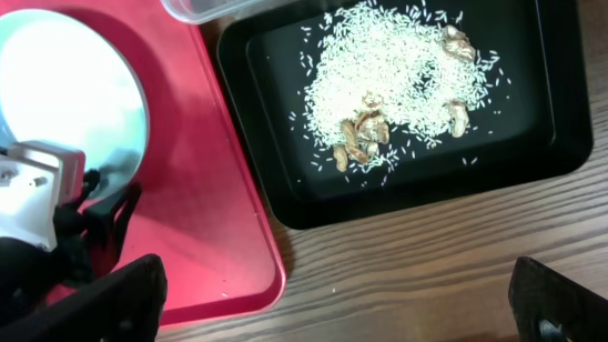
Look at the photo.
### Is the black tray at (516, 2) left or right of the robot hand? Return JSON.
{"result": "right"}

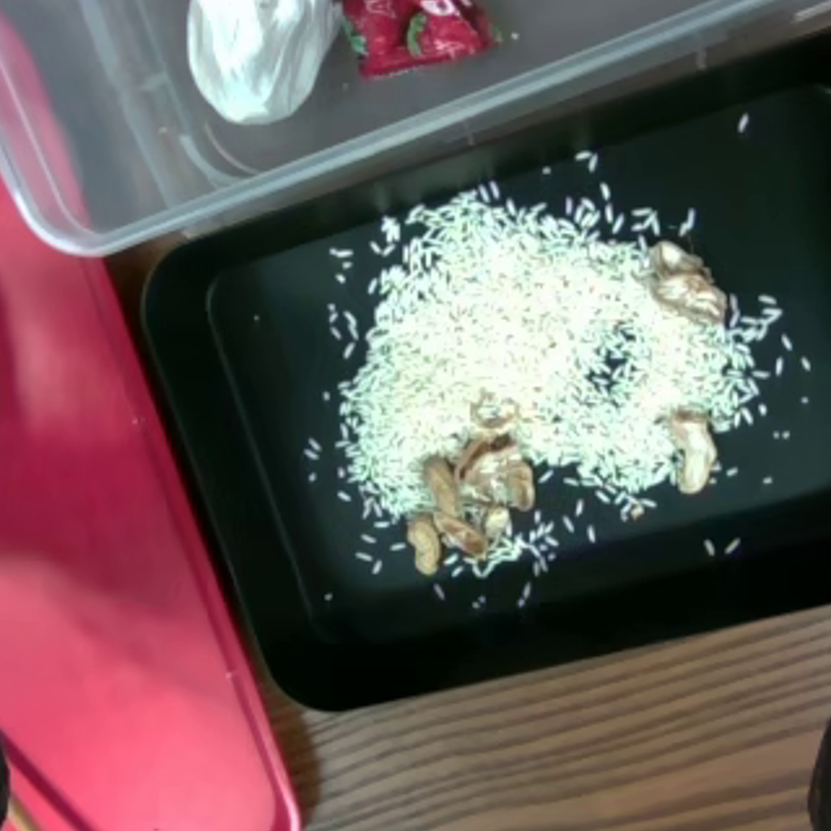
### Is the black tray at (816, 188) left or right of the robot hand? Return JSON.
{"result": "right"}

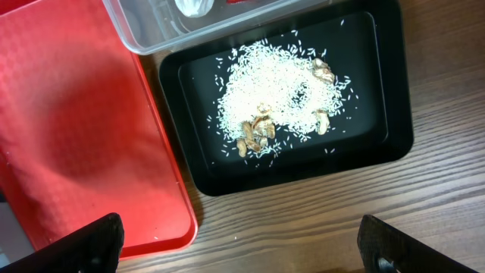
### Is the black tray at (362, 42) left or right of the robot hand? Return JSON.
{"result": "right"}

